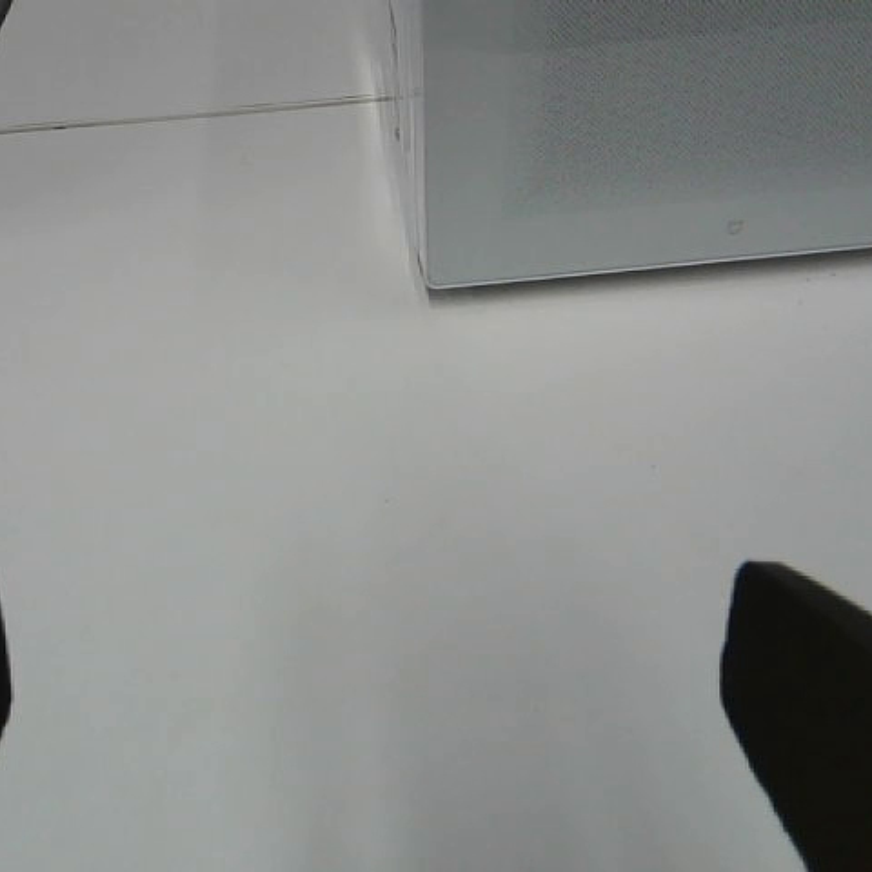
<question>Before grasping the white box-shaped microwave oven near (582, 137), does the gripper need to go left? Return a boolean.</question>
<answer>false</answer>
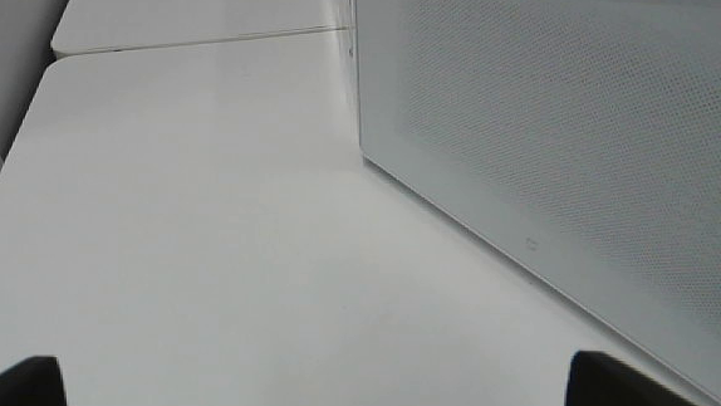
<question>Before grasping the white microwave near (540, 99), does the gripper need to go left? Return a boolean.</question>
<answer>false</answer>
